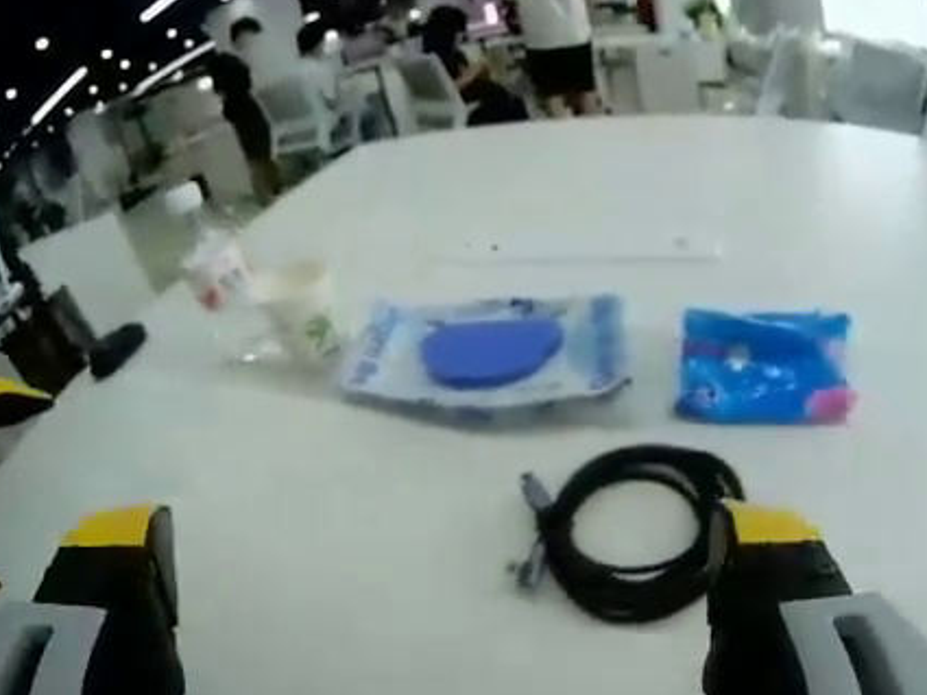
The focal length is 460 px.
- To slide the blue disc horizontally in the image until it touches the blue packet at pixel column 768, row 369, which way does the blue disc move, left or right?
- Right
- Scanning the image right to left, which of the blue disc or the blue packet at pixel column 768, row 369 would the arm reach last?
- The blue disc
